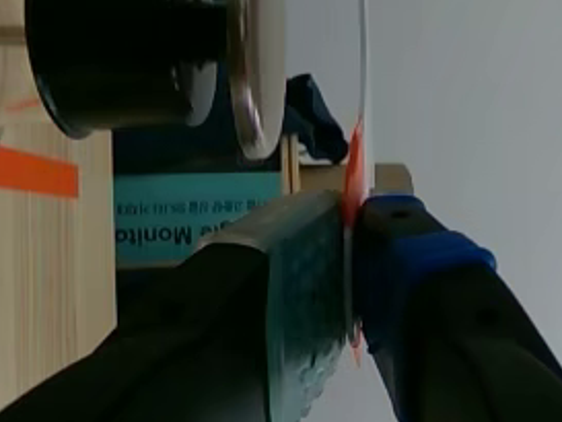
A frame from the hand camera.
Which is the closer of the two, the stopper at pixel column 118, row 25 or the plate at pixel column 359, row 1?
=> The stopper.
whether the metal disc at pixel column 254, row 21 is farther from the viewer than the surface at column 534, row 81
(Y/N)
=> N.
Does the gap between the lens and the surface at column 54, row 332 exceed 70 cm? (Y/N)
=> N.
